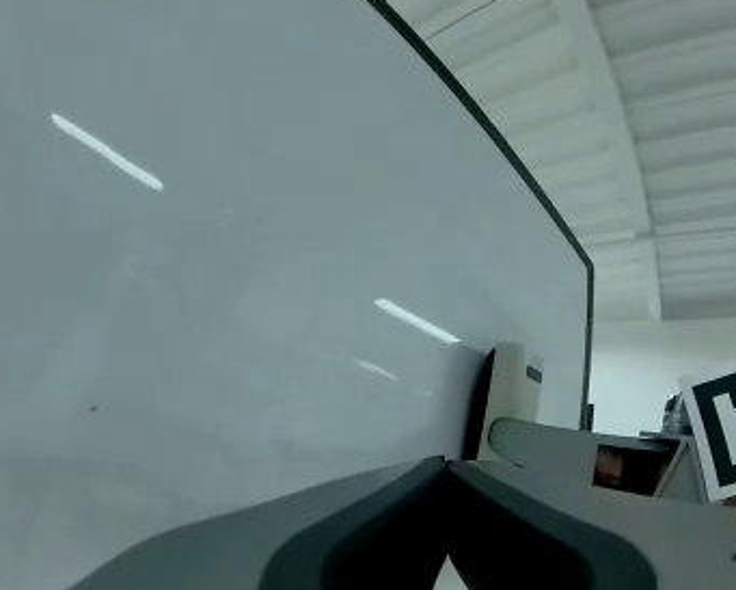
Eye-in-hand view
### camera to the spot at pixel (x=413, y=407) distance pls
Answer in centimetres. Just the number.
21.3

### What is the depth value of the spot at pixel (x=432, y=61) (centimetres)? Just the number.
27.3

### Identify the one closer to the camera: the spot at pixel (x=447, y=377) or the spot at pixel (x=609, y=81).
spot at pixel (x=447, y=377)

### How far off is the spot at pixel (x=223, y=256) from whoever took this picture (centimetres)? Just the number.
16.0

